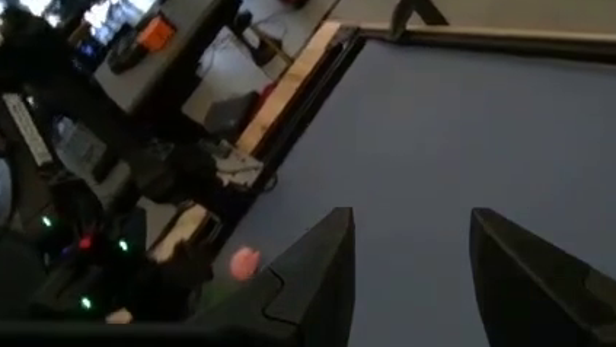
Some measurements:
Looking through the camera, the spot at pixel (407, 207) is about 22 in away.
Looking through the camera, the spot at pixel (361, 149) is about 26 in away.
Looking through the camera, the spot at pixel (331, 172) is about 27 in away.
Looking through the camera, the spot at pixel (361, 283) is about 21 in away.
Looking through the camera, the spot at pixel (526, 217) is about 17 in away.
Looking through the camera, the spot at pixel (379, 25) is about 31 in away.
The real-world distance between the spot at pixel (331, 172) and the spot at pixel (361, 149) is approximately 2 in.
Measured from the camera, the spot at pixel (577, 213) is 16 in away.
